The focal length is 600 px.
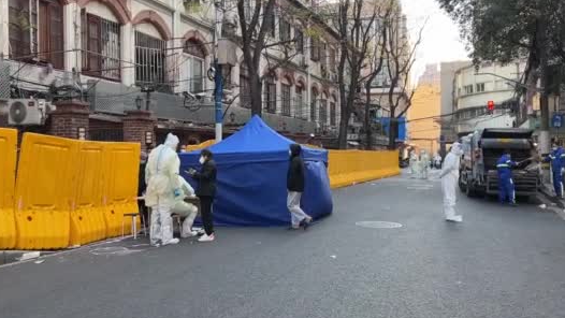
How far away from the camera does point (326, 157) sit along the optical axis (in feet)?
46.5

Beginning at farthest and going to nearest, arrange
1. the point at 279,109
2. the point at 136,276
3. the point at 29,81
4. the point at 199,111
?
the point at 279,109 → the point at 199,111 → the point at 29,81 → the point at 136,276

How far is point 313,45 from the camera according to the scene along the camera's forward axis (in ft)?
121

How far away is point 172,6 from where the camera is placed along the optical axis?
899 inches

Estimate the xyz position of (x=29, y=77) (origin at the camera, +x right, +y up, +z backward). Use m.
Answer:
(-6.67, 2.14, -15.84)

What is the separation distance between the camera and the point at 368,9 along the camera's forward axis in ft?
122

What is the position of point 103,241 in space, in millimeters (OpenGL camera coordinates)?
(-3060, -1406, -10264)

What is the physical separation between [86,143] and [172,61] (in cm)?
1364

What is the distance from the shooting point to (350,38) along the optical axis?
33.2 m

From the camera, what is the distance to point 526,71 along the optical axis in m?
39.1

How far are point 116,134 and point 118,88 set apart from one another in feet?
4.86

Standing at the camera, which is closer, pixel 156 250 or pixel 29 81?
pixel 156 250

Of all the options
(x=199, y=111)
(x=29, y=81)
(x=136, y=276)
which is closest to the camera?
(x=136, y=276)

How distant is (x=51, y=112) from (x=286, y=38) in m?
21.8

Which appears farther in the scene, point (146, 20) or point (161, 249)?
point (146, 20)

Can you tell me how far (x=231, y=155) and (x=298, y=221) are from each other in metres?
2.07

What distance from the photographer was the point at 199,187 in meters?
10.2

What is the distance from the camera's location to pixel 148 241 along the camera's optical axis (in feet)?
33.6

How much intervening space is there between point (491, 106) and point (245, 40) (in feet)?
76.0

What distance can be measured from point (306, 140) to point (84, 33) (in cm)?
2038

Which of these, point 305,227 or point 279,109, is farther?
point 279,109

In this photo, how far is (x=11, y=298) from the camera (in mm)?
6298

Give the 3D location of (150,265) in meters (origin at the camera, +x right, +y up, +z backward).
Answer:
(-1.75, -1.43, -7.99)
